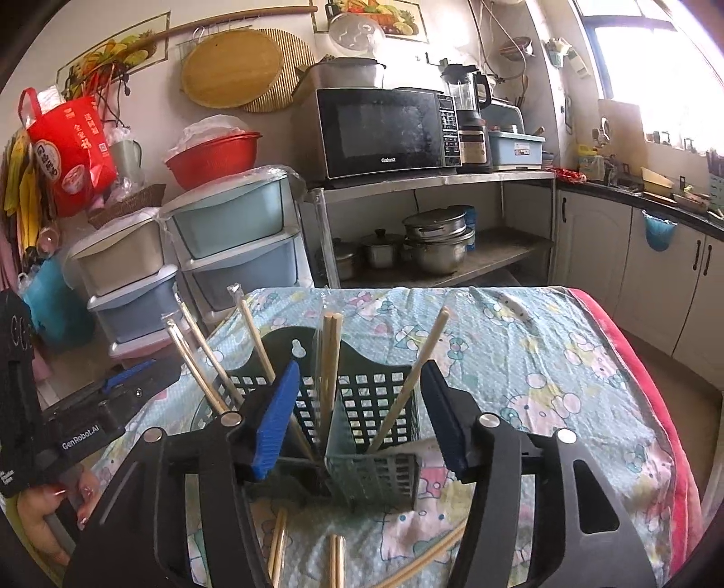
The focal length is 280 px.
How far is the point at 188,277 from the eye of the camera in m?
0.667

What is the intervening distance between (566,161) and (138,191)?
6.579ft

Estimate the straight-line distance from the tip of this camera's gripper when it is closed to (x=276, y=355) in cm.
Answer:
10.9

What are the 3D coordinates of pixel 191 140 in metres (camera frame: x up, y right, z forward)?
(0.432, -0.463, 0.572)

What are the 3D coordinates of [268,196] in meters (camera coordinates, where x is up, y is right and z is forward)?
(0.258, -0.231, 0.648)

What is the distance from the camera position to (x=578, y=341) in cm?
33.9

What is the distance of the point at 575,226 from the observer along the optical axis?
3.350 ft

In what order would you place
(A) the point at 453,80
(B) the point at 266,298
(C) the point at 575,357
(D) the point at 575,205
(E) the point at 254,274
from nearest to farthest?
1. (C) the point at 575,357
2. (B) the point at 266,298
3. (E) the point at 254,274
4. (A) the point at 453,80
5. (D) the point at 575,205

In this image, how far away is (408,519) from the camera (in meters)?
0.185

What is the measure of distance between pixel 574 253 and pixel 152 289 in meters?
1.712

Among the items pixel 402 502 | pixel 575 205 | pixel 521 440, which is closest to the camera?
pixel 521 440

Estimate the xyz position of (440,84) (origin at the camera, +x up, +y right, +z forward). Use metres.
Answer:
(1.035, 0.394, 1.015)

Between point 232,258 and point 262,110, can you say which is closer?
point 232,258

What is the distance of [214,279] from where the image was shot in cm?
66.3

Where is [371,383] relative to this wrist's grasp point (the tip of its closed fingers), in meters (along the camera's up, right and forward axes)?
(-0.033, 0.008, 0.089)

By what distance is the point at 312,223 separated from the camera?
0.817 meters

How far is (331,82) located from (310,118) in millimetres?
124

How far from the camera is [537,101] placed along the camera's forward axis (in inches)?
41.94

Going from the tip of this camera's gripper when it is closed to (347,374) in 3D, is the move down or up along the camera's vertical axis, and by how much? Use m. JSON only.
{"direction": "down", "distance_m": 0.025}

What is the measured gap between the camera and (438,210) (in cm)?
102.1

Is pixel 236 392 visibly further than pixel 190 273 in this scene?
No

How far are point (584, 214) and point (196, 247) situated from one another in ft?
5.075

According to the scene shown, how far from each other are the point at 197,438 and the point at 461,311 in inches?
18.53

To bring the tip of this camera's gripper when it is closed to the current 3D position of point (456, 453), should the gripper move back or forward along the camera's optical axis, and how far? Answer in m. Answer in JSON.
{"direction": "back", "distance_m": 0.060}

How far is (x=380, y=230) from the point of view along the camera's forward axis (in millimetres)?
1057

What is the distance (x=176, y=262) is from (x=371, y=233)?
0.765 meters

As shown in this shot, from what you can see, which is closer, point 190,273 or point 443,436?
point 443,436
